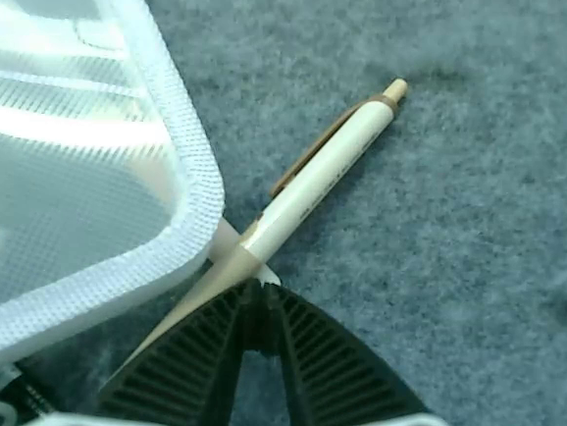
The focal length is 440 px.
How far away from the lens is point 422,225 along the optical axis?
0.140 meters

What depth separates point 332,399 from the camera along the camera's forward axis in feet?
0.275

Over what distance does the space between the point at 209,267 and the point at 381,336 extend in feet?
0.186

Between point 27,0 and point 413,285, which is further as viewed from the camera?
point 27,0

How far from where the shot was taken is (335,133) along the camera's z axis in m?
0.144

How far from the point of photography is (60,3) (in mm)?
161

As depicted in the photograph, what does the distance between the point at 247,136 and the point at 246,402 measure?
8.3cm

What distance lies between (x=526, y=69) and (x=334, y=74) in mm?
65

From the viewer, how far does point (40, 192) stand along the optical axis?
145 mm

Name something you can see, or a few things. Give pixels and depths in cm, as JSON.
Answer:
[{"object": "cream pen", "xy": [306, 182], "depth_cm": 13.2}]

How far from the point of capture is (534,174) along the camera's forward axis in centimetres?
14.1

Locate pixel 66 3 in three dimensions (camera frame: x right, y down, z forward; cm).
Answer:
(-7.8, -7.6, 16.0)

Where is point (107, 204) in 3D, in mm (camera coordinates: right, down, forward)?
(-56, -3, 143)

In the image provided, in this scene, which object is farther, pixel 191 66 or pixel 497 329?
pixel 191 66

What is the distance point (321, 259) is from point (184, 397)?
0.066 meters

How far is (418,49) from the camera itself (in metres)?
0.151

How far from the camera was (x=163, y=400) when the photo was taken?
8.3 cm
